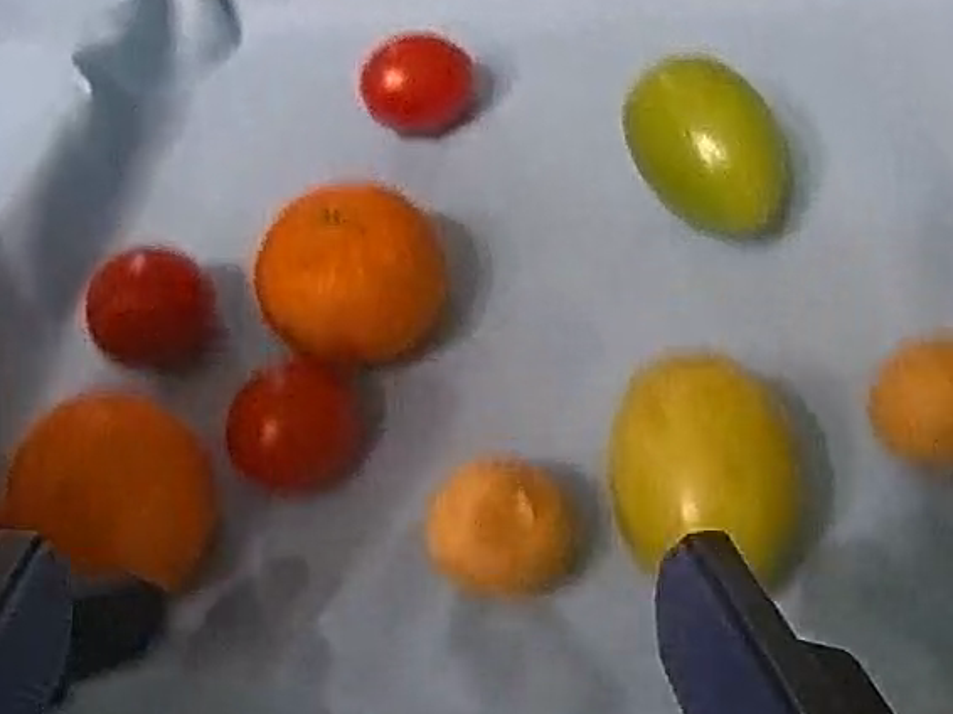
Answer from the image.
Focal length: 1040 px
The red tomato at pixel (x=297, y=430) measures twenty-nine millimetres across.
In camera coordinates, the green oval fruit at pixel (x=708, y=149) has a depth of two hundred eleven millimetres.
